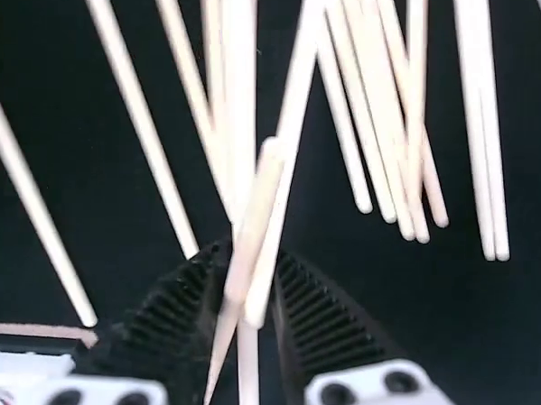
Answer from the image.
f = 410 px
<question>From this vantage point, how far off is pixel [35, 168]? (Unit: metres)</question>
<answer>Approximately 0.162 m.</answer>
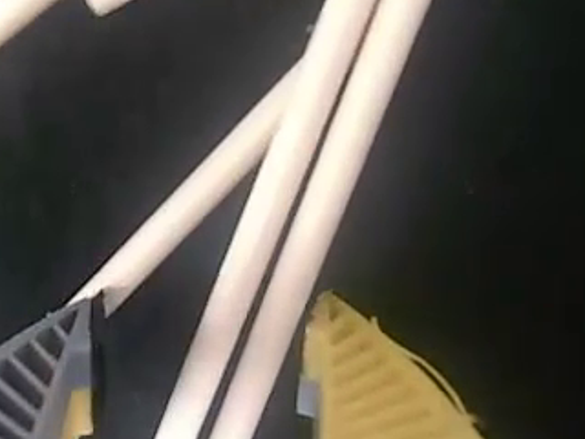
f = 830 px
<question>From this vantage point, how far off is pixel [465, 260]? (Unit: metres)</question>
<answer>Approximately 0.126 m.</answer>
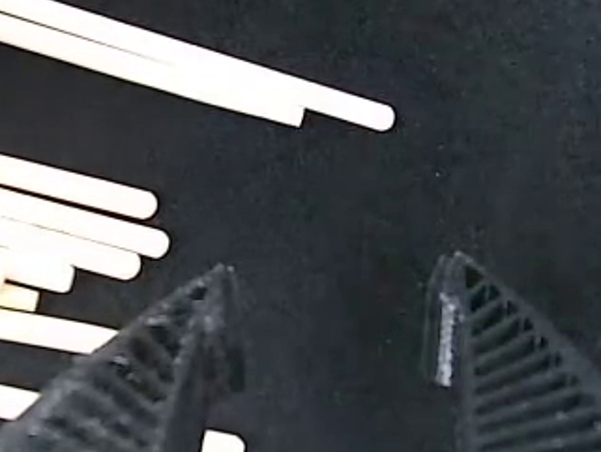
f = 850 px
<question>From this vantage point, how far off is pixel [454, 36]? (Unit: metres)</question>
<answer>Approximately 0.192 m.</answer>
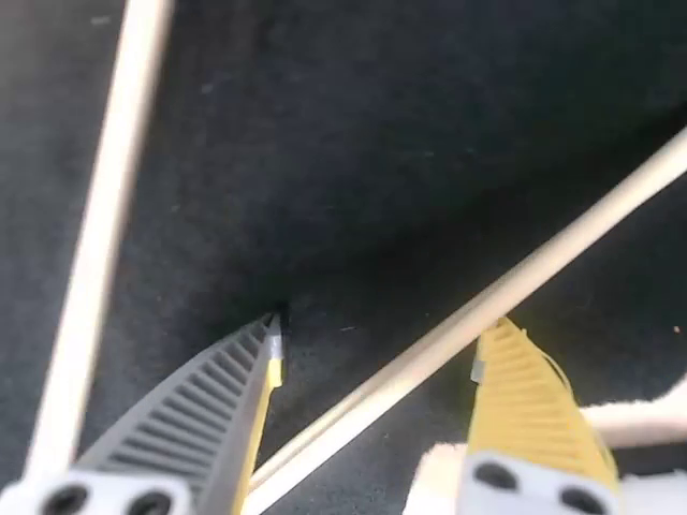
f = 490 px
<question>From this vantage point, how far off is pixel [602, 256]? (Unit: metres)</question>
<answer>Approximately 0.116 m.</answer>
